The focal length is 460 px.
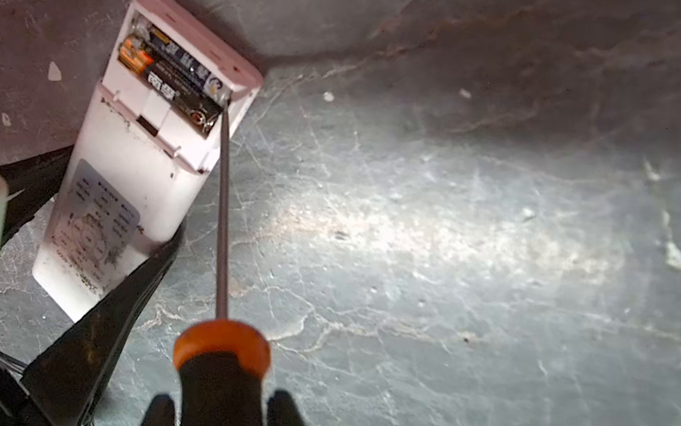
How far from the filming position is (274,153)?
164mm

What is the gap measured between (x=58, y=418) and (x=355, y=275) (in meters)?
0.10

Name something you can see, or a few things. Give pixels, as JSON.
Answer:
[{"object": "orange-and-black-handled steel screwdriver", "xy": [223, 220]}]

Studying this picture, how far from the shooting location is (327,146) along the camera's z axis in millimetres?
157

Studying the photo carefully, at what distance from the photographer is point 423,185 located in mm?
154

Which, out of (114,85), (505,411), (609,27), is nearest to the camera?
(609,27)

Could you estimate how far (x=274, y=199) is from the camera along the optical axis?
171 mm

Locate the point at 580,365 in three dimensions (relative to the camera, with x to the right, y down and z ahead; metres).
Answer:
(0.065, 0.039, 0.163)

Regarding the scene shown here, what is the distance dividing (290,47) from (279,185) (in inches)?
1.83

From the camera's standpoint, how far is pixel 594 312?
0.16m

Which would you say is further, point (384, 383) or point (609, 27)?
point (384, 383)

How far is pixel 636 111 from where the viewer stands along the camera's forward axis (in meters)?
0.13

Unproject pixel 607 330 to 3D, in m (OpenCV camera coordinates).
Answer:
(0.069, 0.029, 0.157)

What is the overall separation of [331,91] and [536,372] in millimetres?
102

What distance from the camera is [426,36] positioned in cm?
13.6

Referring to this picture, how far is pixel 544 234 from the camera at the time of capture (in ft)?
0.49

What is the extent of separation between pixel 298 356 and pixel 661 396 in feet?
0.35
